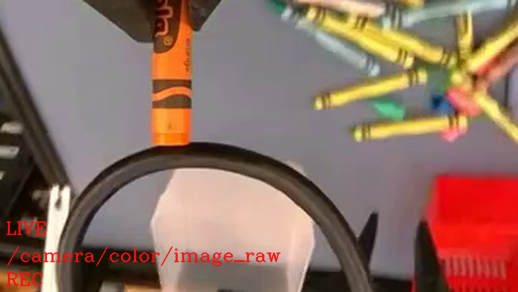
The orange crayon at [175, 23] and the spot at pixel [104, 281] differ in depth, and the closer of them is the orange crayon at [175, 23].
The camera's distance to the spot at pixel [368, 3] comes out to 10.6 in.
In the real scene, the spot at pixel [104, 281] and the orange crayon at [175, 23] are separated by 20.8 in, point to point.
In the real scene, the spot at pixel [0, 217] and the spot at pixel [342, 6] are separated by 18.7 in, point to point.
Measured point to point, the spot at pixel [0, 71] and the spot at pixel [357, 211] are 12.9 in apart.
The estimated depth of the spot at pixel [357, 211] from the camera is 17.4 in.
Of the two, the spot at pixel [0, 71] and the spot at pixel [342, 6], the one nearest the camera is the spot at pixel [342, 6].
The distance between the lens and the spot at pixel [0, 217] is 21.4 in.
